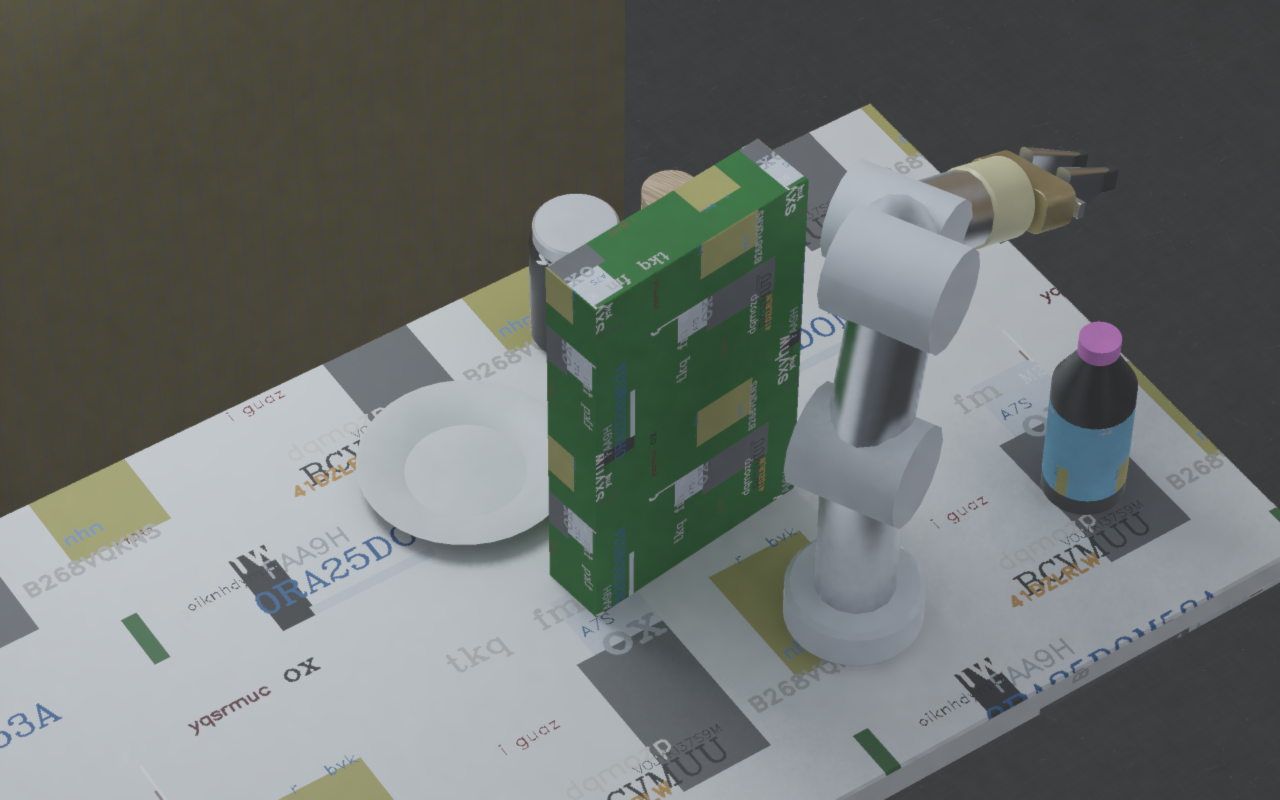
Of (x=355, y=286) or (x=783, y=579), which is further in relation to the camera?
(x=355, y=286)

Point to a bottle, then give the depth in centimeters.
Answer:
(1089, 424), 316.1 centimeters

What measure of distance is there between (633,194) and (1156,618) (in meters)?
1.494

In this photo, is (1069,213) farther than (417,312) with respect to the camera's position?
No

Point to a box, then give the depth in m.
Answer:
[673,374], 3.043 m

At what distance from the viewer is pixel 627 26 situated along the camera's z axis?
4.736 m

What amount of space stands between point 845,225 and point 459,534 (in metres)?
0.420

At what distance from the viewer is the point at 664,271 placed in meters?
2.960

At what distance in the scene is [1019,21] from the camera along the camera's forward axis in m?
4.745

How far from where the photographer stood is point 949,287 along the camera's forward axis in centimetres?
292.9

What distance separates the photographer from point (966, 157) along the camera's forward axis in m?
4.609

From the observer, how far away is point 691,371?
3.057 meters

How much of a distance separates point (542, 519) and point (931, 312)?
0.411 metres

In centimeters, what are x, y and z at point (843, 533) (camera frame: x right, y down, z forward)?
(13.8, 9.1, 306.5)

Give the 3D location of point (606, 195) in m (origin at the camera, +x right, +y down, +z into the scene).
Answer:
(-0.030, -0.181, 4.006)

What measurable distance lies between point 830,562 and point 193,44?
78.2 centimetres

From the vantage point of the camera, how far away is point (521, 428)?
10.737ft

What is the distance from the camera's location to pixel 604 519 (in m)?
3.094

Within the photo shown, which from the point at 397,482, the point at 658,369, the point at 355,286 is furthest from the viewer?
the point at 355,286
